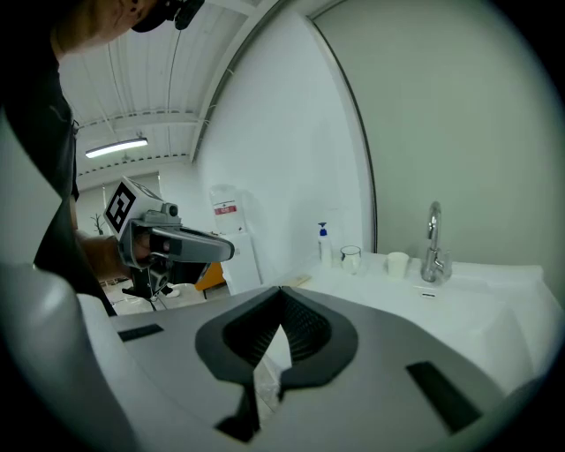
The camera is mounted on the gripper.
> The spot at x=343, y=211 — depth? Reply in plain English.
Looks like 56.0 cm.
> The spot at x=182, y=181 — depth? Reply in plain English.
Looks like 313.5 cm.
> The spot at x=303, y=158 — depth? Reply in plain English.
Looks like 65.9 cm.
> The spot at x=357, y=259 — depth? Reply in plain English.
Looks like 44.2 cm.
